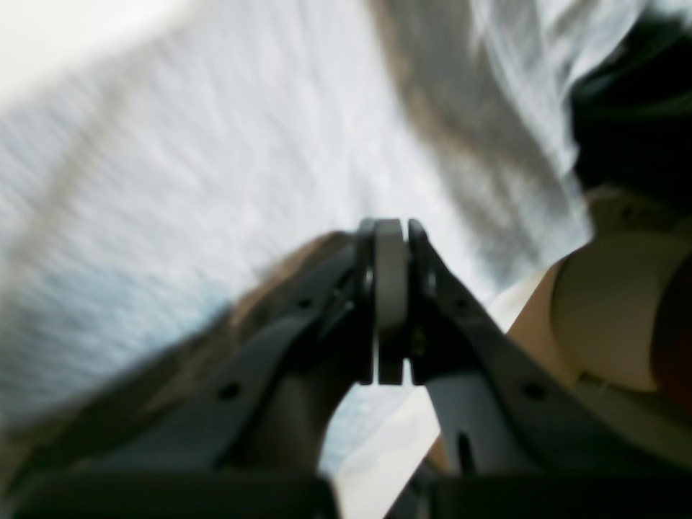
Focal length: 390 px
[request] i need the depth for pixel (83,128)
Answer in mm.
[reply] It's roughly 94 millimeters from the lens.
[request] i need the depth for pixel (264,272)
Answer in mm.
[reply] It's roughly 118 millimeters from the lens.
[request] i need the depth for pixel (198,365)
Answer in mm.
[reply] It's roughly 117 millimeters from the lens.
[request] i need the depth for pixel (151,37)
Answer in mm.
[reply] It's roughly 94 millimeters from the lens.
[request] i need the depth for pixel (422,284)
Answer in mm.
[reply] It's roughly 92 millimeters from the lens.
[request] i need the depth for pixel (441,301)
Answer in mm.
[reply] It's roughly 85 millimeters from the lens.
